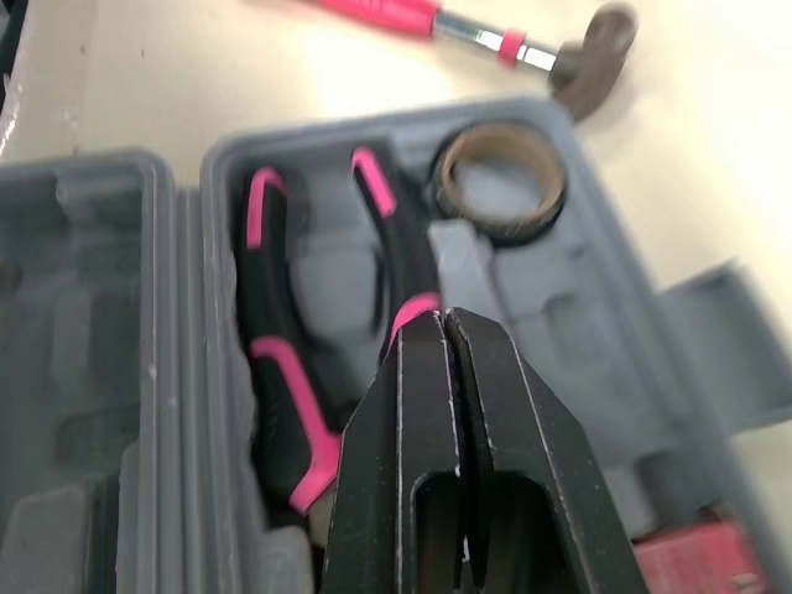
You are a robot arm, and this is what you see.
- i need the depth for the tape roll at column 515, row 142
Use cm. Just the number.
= 15.5
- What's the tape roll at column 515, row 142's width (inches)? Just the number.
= 1.6
